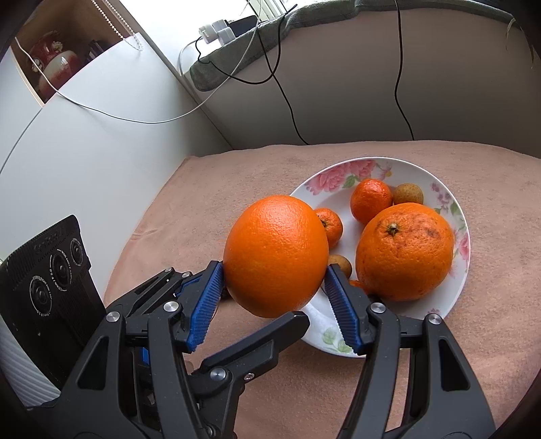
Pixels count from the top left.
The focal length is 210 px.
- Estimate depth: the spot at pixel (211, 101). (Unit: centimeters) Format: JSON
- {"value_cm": 47.8}
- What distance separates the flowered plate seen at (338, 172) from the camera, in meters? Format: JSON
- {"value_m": 0.204}
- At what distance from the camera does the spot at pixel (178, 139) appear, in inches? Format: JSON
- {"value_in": 18.8}
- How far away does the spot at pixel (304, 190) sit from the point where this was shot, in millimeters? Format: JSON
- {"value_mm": 210}
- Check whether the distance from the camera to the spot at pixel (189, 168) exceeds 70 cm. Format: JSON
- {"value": false}
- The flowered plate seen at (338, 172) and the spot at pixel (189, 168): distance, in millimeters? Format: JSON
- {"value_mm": 374}
